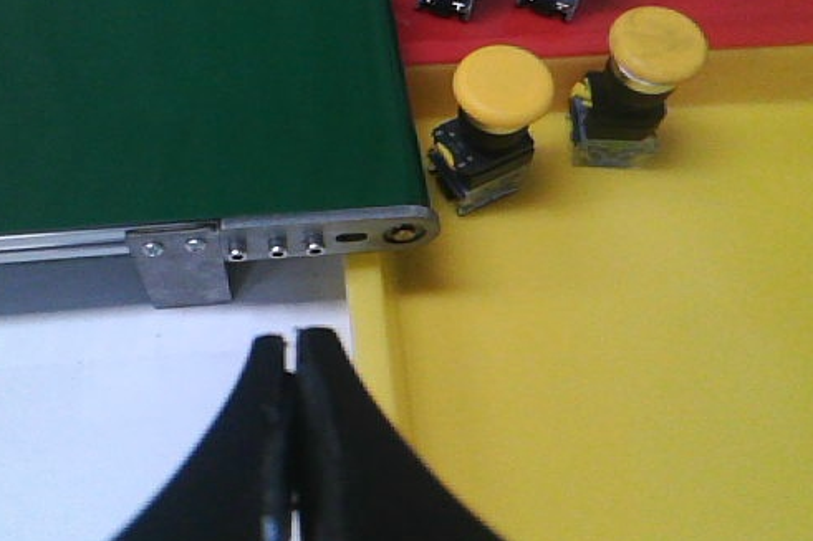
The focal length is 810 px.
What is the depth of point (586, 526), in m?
0.301
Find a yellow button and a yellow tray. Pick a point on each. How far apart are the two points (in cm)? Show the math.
Yellow button: pixel (504, 85), depth: about 31.0 cm
Yellow tray: pixel (600, 353), depth: about 33.4 cm
Offset across the image: about 11.6 cm
Depth offset = 33.4 - 31.0 = 2.4 cm
Distance = sqrt(offset across the image^2 + depth offset^2) = sqrt(11.6^2 + 2.4^2) = 11.8 cm
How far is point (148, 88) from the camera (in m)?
0.321
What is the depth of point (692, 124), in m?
0.393
